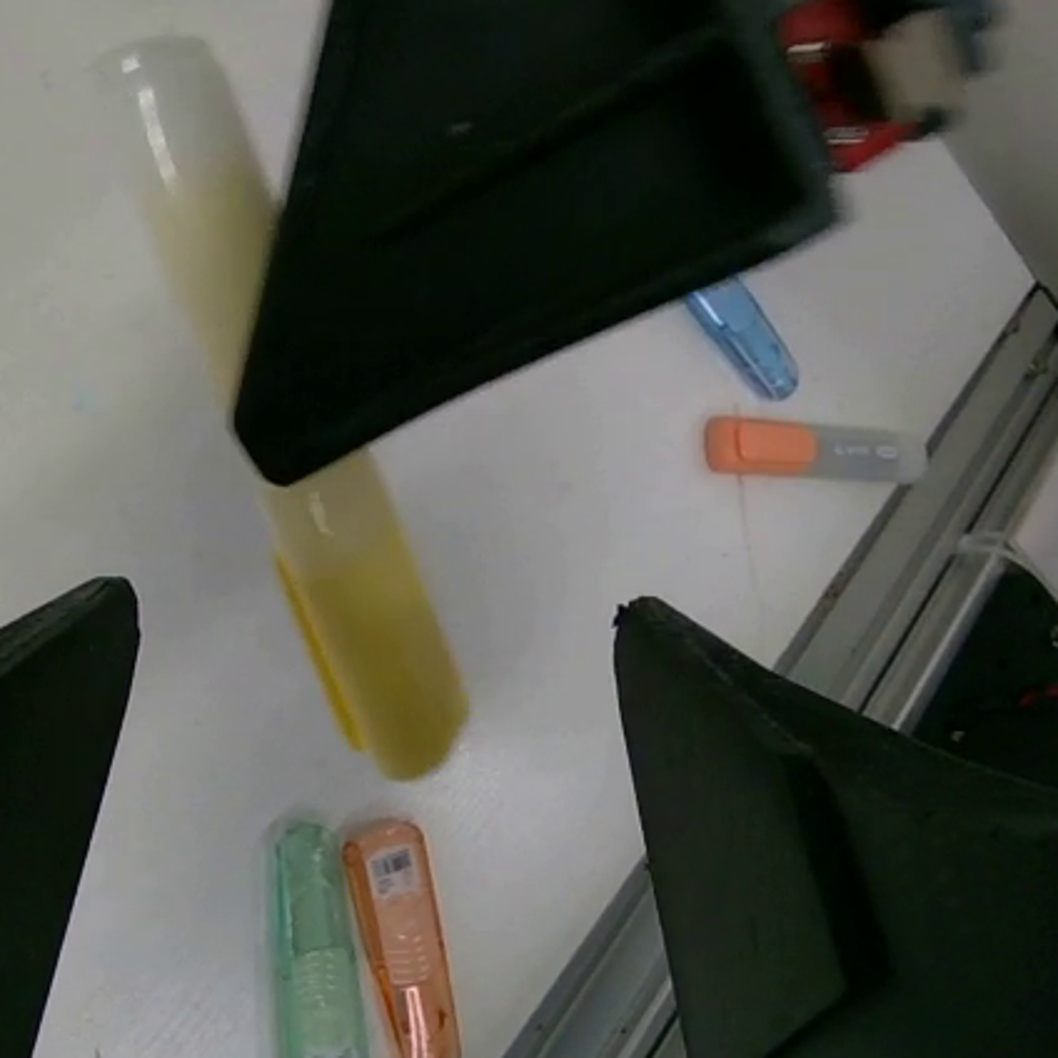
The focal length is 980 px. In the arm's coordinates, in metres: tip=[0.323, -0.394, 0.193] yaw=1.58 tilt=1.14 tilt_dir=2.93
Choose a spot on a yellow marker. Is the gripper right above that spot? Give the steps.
Yellow marker: pixel (345, 565)
Spot straight below the gripper: (364, 611)
Gap right in the picture ≈ -0.004 m
Gap up in the picture ≈ 0.006 m
Picture right, in the arm's axes = (cos(yaw), sin(yaw)) = (cos(1.58), sin(1.58)) = (-0.009, 1.000)
Picture up, in the arm's axes = (-sin(yaw), cos(yaw)) = (-1.000, -0.009)
Move = gap right × picture right + gap up × picture up = -0.004 × (-0.009, 1.000) + 0.006 × (-1.000, -0.009) = (-0.006, -0.004) m
Goal = tip + move = (0.323, -0.394) + (-0.006, -0.004) = (0.317, -0.398) m
Length of the move = √((-0.006)² + (-0.004)²) = 0.007 m
Lined up (within 0.02 m)? 0.007 < 0.02, so yes
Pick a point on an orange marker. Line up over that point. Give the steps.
Orange marker: pixel (739, 442)
Spot straight below the gripper: (364, 611)
Gap right in the picture ≈ 0.219 m
Gap up in the picture ≈ 0.090 m
Picture right, in the arm's axes = (cos(yaw), sin(yaw)) = (cos(1.58), sin(1.58)) = (-0.009, 1.000)
Picture up, in the arm's axes = (-sin(yaw), cos(yaw)) = (-1.000, -0.009)
Move = gap right × picture right + gap up × picture up = 0.219 × (-0.009, 1.000) + 0.090 × (-1.000, -0.009) = (-0.092, 0.218) m
Goal = tip + move = (0.323, -0.394) + (-0.092, 0.218) = (0.231, -0.176) m
Length of the move = √((-0.092)² + 0.218²) = 0.237 m
Lined up before the move (within 0.02 m)? 0.237 ≥ 0.02, so no
